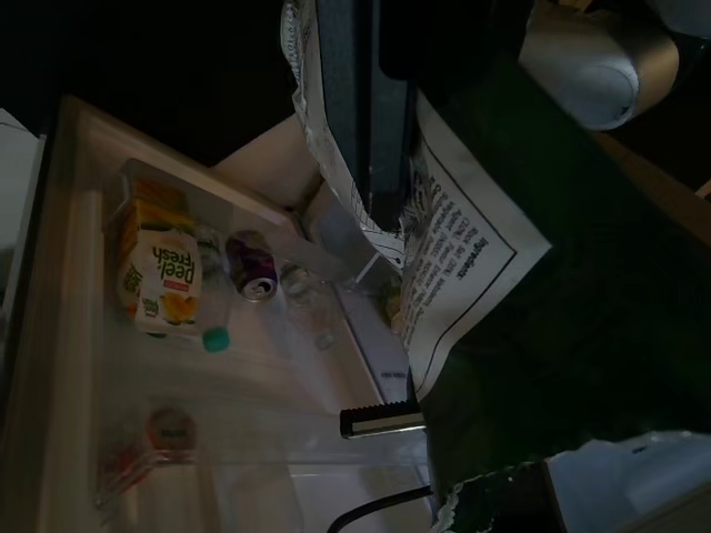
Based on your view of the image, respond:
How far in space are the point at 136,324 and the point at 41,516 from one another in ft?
0.60

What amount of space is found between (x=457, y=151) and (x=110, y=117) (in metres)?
0.85

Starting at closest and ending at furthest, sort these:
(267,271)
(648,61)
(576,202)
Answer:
(576,202)
(648,61)
(267,271)

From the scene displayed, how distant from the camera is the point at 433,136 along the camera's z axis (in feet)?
0.23

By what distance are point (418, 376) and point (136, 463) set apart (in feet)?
1.07

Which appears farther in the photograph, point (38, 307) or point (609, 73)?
point (38, 307)

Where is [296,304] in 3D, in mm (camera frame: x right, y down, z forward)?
(-101, 50, 722)

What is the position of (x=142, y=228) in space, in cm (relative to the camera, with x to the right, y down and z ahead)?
(-24.9, -5.3, 50.5)

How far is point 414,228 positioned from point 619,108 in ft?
1.02

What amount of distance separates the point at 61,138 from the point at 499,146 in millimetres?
732

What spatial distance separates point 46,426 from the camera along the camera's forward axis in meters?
0.35

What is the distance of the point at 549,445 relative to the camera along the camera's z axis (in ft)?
0.22

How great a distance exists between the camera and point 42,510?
0.31 metres

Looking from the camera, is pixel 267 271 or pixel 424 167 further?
pixel 267 271

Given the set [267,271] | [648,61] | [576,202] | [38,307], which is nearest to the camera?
[576,202]

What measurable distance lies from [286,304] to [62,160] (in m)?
0.37

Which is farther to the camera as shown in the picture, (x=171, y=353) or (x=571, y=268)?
(x=171, y=353)

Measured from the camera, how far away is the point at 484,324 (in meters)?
0.07

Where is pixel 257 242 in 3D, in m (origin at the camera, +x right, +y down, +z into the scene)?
(-0.156, -0.049, 0.681)

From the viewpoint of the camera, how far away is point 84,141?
657 mm

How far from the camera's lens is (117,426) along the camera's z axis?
36.3cm

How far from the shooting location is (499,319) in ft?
0.23

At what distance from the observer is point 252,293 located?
2.090 ft
